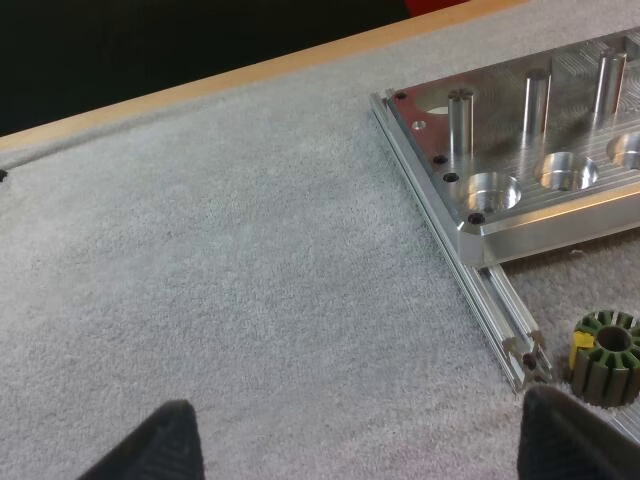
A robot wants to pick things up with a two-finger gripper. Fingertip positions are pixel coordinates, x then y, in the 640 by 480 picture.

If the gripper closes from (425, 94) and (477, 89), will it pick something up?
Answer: No

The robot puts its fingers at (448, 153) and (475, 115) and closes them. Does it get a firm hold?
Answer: Yes

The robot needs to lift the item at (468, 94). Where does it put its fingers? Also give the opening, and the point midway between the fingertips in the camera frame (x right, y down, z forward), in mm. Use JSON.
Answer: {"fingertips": [[432, 134], [488, 131]], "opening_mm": 38, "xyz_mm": [89, -82, 424]}

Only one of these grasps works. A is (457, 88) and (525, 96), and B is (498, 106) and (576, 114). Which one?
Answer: B

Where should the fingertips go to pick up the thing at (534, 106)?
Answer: [[506, 113], [563, 113]]

